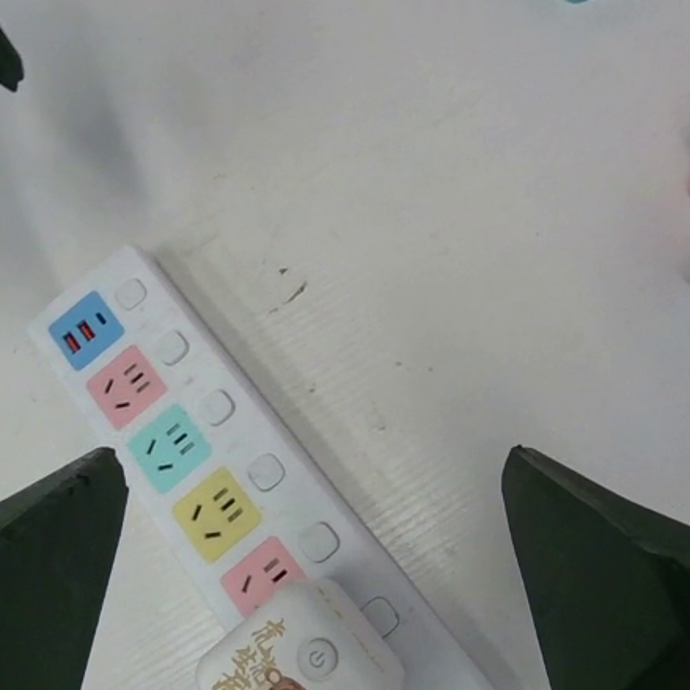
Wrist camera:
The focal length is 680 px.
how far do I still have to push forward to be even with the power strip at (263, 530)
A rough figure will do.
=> The power strip at (263, 530): 7 cm.
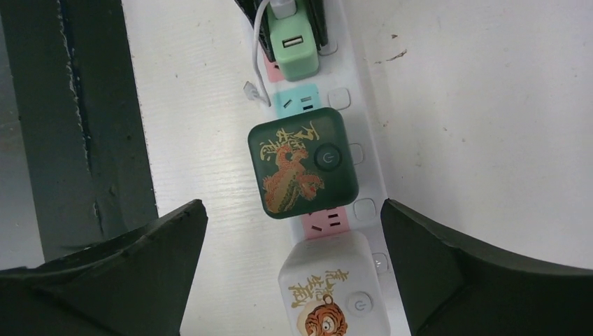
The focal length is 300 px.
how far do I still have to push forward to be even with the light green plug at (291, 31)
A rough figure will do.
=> The light green plug at (291, 31): 9 cm.
